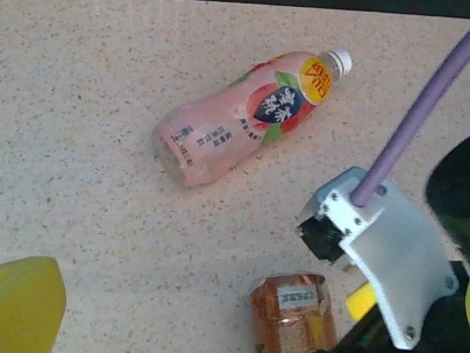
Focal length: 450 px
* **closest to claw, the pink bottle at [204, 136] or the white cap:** the pink bottle
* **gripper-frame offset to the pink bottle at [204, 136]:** left by 4.9 cm, down by 10.7 cm and forward by 25.1 cm
